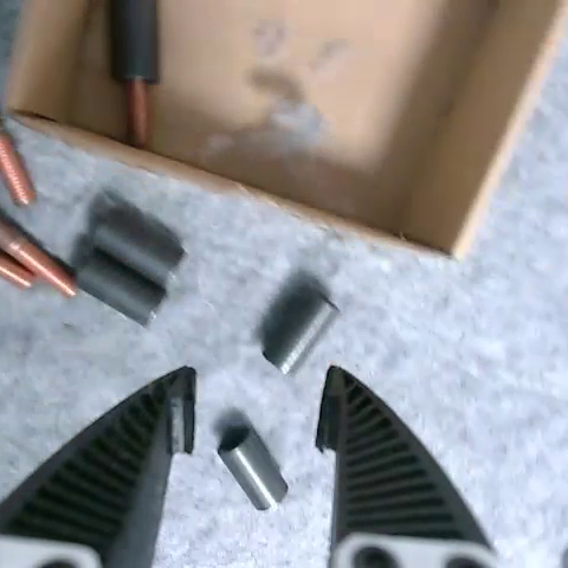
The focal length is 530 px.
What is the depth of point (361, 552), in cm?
7.3
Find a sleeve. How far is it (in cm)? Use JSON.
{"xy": [252, 468], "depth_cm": 22.7}
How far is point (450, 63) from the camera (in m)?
0.207
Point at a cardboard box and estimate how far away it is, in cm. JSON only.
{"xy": [489, 178], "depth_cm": 16.7}
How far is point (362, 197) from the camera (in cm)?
21.5
